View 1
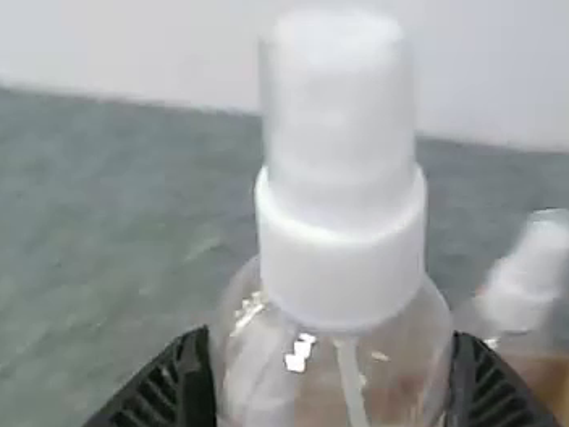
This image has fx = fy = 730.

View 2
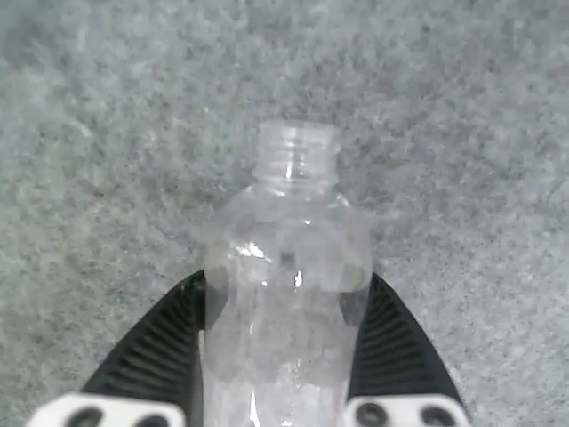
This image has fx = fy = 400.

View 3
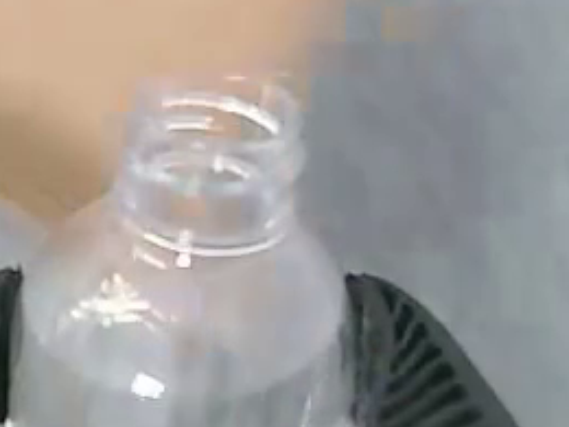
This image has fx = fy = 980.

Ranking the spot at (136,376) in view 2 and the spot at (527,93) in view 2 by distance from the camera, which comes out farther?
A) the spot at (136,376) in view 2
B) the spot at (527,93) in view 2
B

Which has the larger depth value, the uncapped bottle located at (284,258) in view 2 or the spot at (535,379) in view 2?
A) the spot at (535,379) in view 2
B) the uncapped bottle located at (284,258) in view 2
A

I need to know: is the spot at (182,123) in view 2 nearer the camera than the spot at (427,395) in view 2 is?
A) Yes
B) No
B

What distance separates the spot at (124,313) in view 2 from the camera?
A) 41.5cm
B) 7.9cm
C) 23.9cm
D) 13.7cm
D

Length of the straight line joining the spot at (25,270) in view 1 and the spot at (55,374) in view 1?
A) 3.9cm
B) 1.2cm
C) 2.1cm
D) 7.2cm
D

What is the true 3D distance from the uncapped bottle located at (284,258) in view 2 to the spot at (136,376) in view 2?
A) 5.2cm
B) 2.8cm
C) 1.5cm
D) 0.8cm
A

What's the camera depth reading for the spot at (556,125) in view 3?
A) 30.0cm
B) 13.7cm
A

